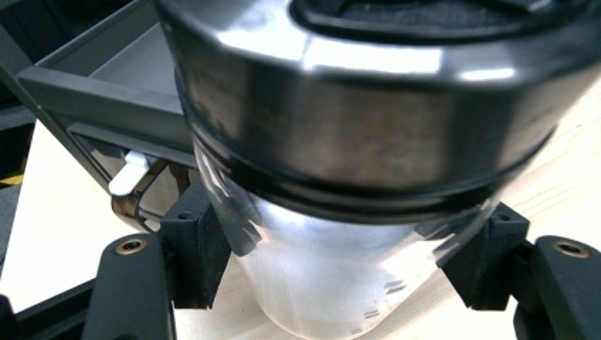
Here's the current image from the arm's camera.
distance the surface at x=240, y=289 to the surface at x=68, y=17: 1.820 m
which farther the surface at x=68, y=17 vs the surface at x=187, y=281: the surface at x=68, y=17
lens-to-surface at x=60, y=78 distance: 0.142 m
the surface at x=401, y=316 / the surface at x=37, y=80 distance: 0.243 m
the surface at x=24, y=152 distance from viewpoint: 1.250 m
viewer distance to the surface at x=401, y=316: 0.200 m
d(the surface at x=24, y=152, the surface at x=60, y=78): 1.505 m
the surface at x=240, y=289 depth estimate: 0.216 m
